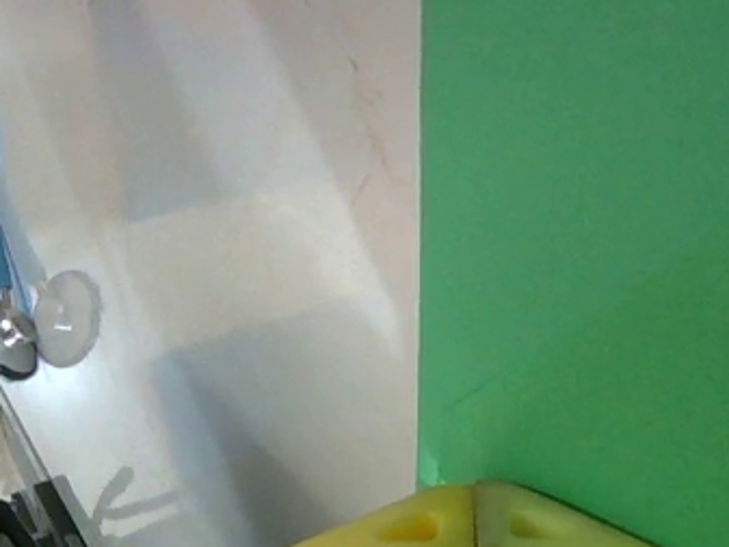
For pixel (537, 414) and pixel (37, 184), whose distance to the camera is larger? Answer: Pixel (37, 184)
For pixel (472, 55) and pixel (226, 202), whose distance to the camera is larger? Answer: Pixel (226, 202)
For pixel (710, 254) and pixel (355, 513), whose distance to the camera is larger? Answer: Pixel (355, 513)
Using depth, how far is pixel (472, 55) from pixel (355, 513)? Answer: About 3.3in
